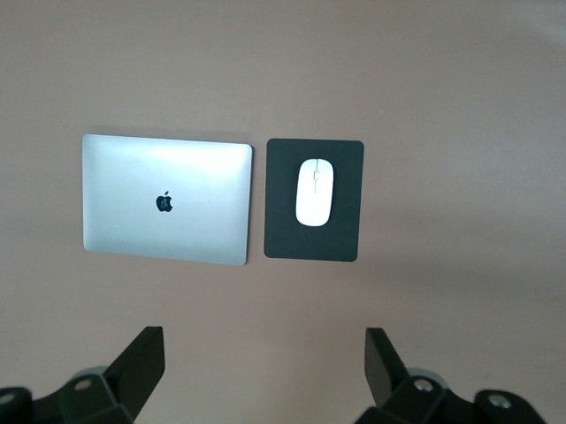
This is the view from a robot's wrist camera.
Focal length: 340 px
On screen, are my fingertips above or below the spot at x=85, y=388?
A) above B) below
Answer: A
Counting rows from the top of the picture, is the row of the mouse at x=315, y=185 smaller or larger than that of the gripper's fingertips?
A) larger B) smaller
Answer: B
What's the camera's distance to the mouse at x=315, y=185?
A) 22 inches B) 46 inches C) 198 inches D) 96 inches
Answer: A
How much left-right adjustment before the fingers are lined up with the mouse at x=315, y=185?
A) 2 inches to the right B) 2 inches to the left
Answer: A
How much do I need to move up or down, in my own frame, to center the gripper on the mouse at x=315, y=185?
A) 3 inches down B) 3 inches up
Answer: B
